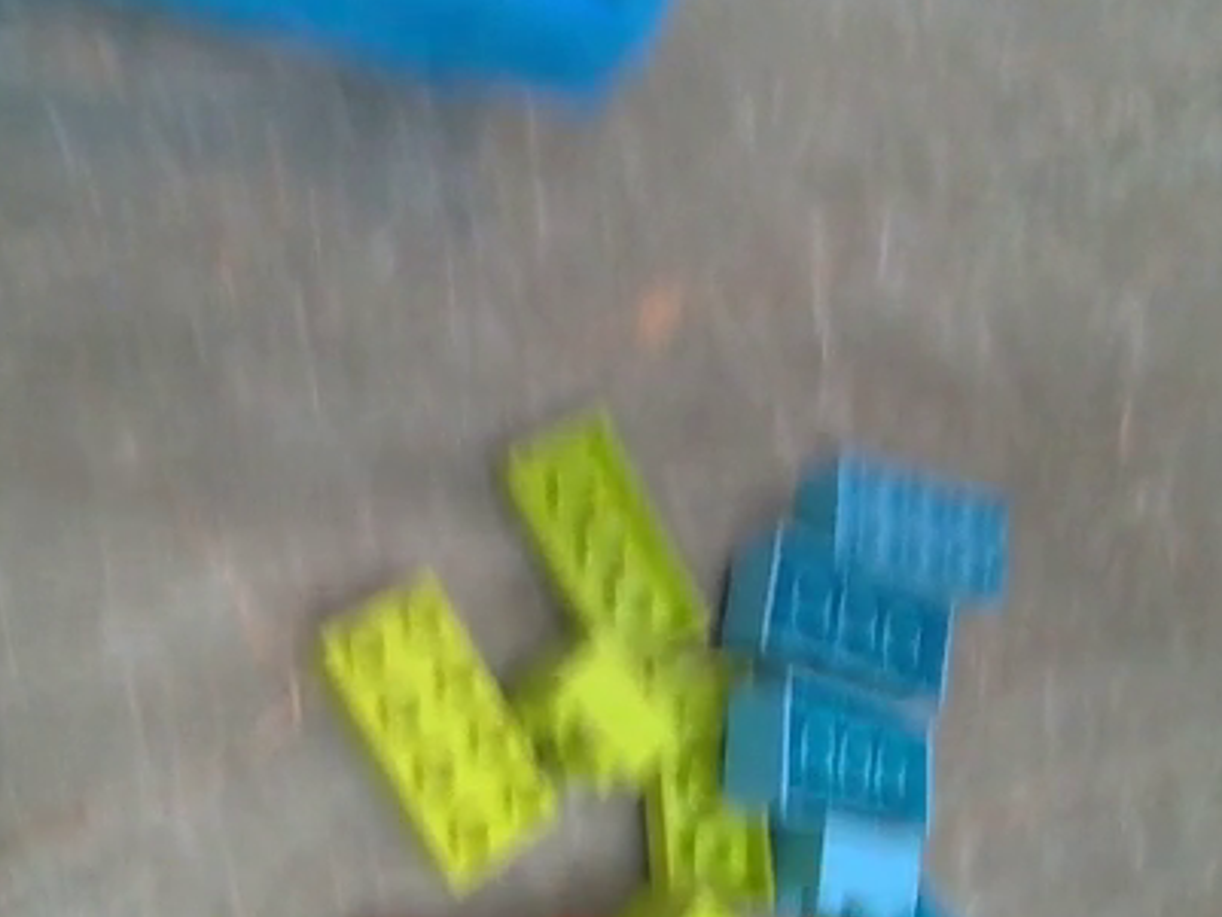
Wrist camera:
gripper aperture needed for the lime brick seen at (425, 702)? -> 0.033 metres
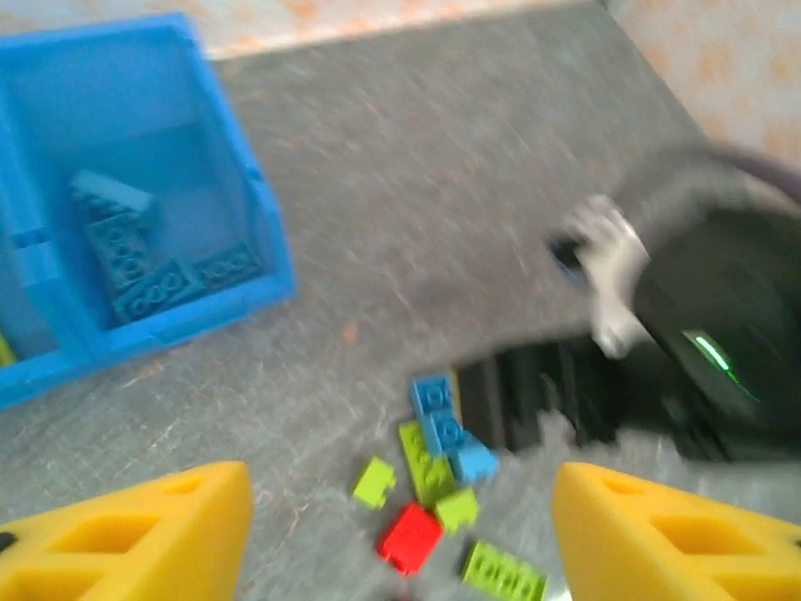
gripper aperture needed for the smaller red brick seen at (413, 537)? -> 0.035 metres
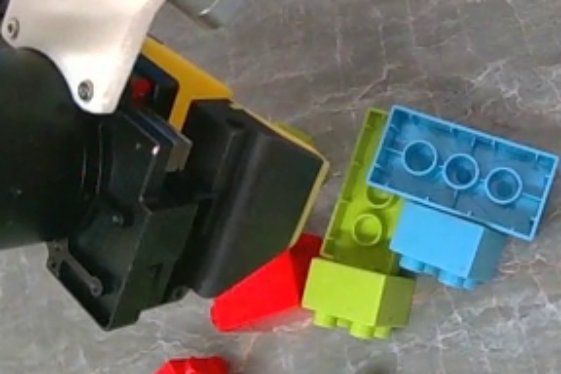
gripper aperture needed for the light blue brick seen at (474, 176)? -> 0.032 metres
